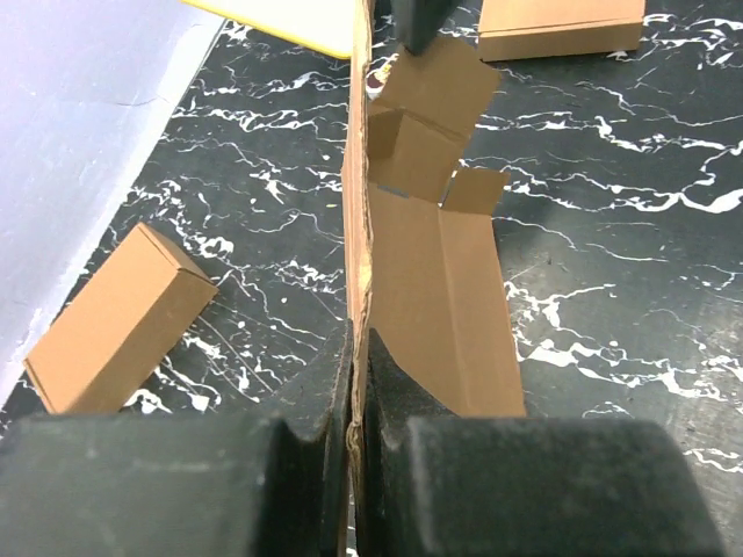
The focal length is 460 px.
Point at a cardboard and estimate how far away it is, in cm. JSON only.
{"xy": [105, 345], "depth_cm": 41.8}
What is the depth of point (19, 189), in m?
0.491
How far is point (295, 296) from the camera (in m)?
0.422
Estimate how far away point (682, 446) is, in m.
0.281
